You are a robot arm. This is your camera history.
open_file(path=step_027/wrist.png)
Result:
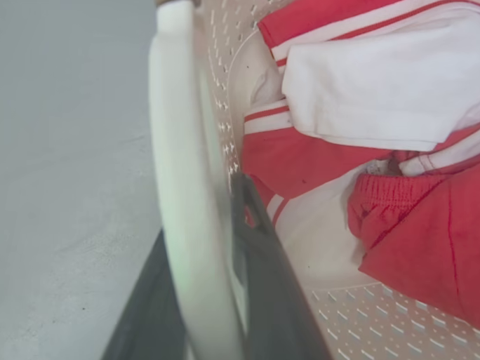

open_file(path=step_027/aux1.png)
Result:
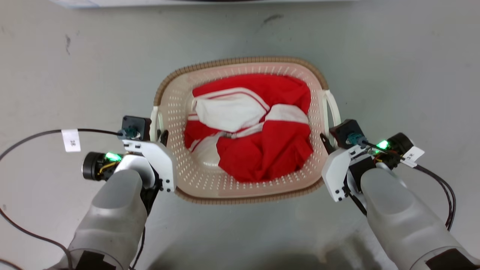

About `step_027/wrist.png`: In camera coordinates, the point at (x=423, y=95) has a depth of 239 millimetres.
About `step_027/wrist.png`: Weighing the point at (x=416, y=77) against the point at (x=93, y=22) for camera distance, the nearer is the point at (x=416, y=77).
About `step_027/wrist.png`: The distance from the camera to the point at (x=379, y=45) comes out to 228 millimetres.
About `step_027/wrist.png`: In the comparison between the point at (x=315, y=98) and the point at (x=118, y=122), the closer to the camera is the point at (x=315, y=98).
